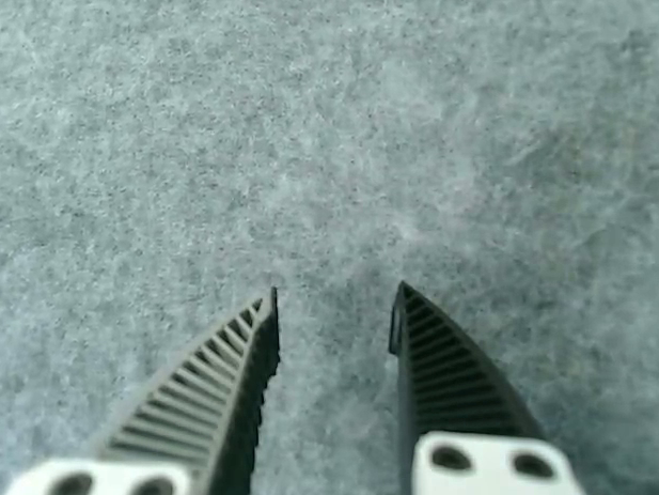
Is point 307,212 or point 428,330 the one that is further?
point 307,212

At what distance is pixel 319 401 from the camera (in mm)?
127

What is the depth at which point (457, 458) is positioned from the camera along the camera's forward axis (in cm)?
7.4

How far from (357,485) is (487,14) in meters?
0.135

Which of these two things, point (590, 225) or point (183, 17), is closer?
point (590, 225)

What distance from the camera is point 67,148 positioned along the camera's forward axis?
15.8 cm

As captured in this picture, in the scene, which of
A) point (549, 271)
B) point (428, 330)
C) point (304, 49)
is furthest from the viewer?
point (304, 49)

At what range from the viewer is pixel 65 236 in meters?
0.150

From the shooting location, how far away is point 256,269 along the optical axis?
13.6cm

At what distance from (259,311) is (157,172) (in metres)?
0.064

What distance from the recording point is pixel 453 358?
9.8 cm

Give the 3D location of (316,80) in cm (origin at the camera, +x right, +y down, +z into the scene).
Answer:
(-0.4, -5.0, 14.6)

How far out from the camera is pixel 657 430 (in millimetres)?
120

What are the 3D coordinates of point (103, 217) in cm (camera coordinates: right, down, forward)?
(-7.0, -0.9, 14.9)

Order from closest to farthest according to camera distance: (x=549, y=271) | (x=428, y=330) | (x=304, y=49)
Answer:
(x=428, y=330) < (x=549, y=271) < (x=304, y=49)

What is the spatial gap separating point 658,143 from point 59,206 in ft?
0.575

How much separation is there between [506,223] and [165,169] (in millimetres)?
101

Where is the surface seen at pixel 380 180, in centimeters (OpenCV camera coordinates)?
(1.4, -1.9, 13.7)

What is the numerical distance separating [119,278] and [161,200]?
0.086 ft

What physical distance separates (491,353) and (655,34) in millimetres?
99

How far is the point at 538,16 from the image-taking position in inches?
5.52

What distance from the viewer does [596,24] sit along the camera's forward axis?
0.138m
